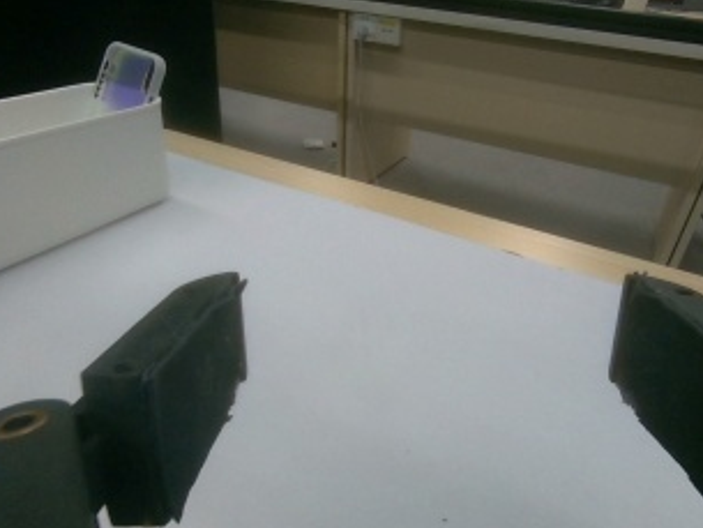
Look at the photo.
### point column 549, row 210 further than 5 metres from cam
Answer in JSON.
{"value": false}

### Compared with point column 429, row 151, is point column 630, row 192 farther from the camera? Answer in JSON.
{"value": false}

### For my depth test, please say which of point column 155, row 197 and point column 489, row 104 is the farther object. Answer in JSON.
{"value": "point column 489, row 104"}

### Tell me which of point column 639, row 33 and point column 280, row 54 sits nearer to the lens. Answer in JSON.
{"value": "point column 639, row 33"}

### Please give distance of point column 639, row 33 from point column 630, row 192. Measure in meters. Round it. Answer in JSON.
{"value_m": 1.1}

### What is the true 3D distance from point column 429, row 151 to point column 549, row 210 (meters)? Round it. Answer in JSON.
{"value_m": 0.8}

